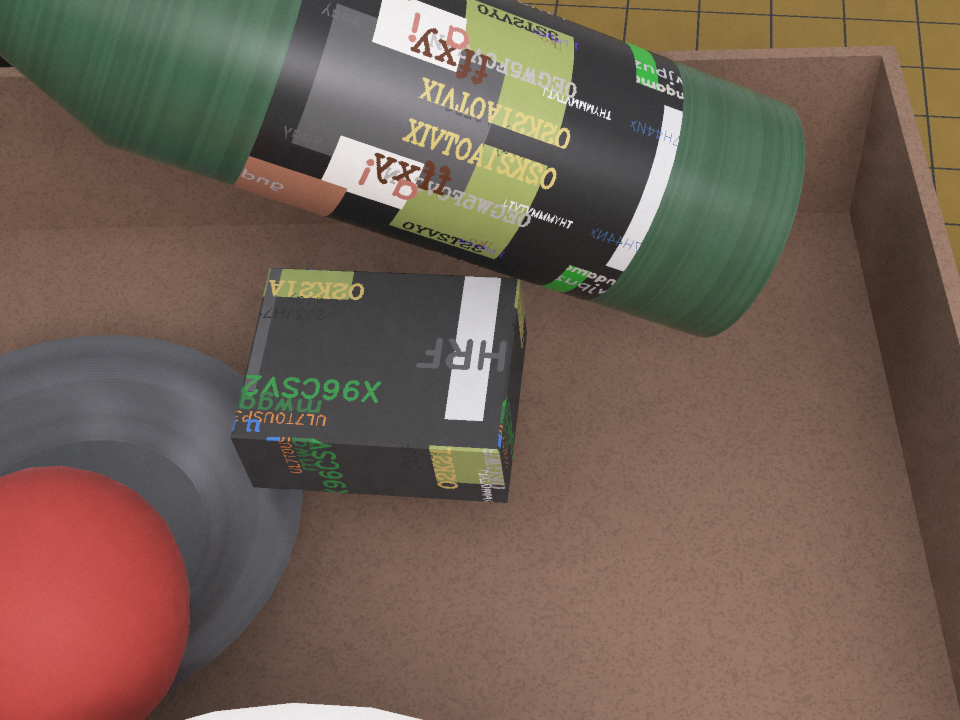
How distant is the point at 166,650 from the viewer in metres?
0.377

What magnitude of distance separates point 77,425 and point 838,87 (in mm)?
280

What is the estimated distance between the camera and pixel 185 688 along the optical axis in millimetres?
435

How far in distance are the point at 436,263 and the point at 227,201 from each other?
81 millimetres

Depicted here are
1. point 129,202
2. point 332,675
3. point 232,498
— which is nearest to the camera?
point 332,675

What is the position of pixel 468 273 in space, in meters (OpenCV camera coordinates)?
(-0.004, -0.031, 0.541)

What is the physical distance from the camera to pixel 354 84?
1.278 feet

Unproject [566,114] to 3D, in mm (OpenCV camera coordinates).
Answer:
(23, -66, 405)

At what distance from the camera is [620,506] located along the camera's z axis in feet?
1.546

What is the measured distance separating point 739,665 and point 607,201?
0.458 feet

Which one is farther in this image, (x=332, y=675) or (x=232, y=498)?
(x=232, y=498)

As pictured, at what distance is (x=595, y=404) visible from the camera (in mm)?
499

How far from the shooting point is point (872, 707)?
0.423m

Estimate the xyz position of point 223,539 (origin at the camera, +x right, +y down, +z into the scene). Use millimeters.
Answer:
(-79, 55, 459)

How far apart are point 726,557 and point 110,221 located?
0.262m

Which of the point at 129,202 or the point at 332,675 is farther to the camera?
the point at 129,202

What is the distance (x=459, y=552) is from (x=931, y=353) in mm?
154

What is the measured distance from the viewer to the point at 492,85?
1.310 feet

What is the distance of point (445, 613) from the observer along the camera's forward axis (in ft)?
1.471

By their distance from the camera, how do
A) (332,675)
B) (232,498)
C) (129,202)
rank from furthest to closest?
1. (129,202)
2. (232,498)
3. (332,675)

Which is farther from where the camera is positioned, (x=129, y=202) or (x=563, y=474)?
(x=129, y=202)

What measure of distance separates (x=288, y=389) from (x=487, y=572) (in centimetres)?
8.3

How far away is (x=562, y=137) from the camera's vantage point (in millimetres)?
405
